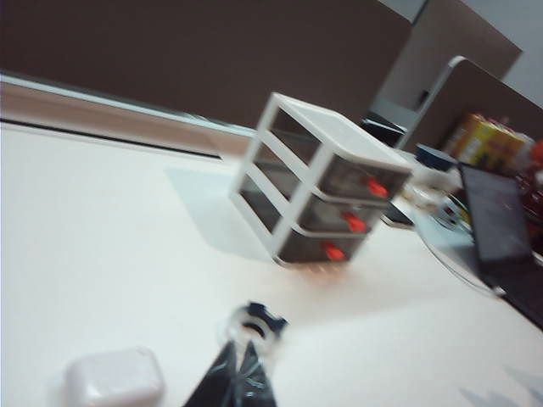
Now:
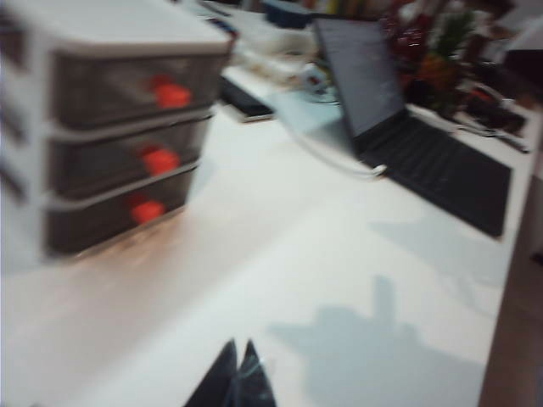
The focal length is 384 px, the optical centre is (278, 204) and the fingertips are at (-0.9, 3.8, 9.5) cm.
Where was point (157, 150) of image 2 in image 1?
[355, 219]
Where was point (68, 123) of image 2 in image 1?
[324, 190]
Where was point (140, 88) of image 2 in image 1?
[362, 182]
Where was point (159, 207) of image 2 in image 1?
[341, 254]
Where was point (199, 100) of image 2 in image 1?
[386, 197]
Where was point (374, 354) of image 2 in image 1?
out of view
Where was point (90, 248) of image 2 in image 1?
[297, 264]
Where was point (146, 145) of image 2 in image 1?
[350, 214]
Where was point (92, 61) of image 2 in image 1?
[348, 163]
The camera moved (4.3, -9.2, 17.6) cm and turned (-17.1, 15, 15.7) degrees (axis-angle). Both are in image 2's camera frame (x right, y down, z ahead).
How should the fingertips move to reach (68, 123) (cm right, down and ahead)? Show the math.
Match in image 1: (324, 190)
Lens distortion: small
Corrected for the turn = (324, 190) rotated by (17.1, -15, -15.7) degrees = (201, 72)
Parallax in x = 201 − 68 = 133 px
Pixels from centre = 201 − 278 = -77 px
Depth = (focal length × move right − pixels from centre × move ahead) ÷ parallax = (384 × 4.3 − (-77) × 17.6) ÷ 133 = (1651.2 − (-1355.2)) ÷ 133 = 3006.4 ÷ 133 = 22.6 cm
Right of the camera = (x − centre x) × depth ÷ focal length = (68 − 278) × 22.6 ÷ 384 = -12.4 cm
Down from the camera = (y − centre y) × depth ÷ focal length = (123 − 204) × 22.6 ÷ 384 = -4.8 cm
From the fingertips = (right, down, depth) − fingertips = (-12.4, -4.8, 22.6) − (-0.9, 3.8, 9.5) = (-11.5, -8.6, 13.1) cm
Between the fingers? no
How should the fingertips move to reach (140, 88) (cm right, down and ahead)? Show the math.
Match in image 1: (362, 182)
Lens distortion: small
Corrected for the turn = (362, 182) rotated by (17.1, -15, -15.7) degrees = (237, 54)
Parallax in x = 237 − 140 = 97 px
Pixels from centre = 237 − 278 = -41 px
Depth = (focal length × move right − pixels from centre × move ahead) ÷ parallax = (384 × 4.3 − (-41) × 17.6) ÷ 97 = (1651.2 − (-721.6)) ÷ 97 = 2372.8 ÷ 97 = 24.5 cm
Right of the camera = (x − centre x) × depth ÷ focal length = (140 − 278) × 24.5 ÷ 384 = -8.8 cm
Down from the camera = (y − centre y) × depth ÷ focal length = (88 − 204) × 24.5 ÷ 384 = -7.4 cm
From the fingertips = (right, down, depth) − fingertips = (-8.8, -7.4, 24.5) − (-0.9, 3.8, 9.5) = (-7.9, -11.2, 15.0) cm
Between the fingers? no
